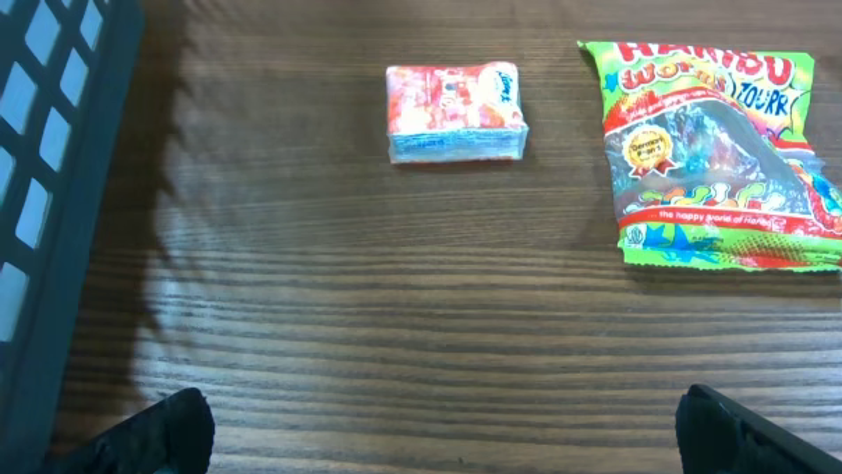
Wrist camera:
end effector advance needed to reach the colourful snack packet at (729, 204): 131 mm
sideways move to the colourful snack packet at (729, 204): 134 mm right
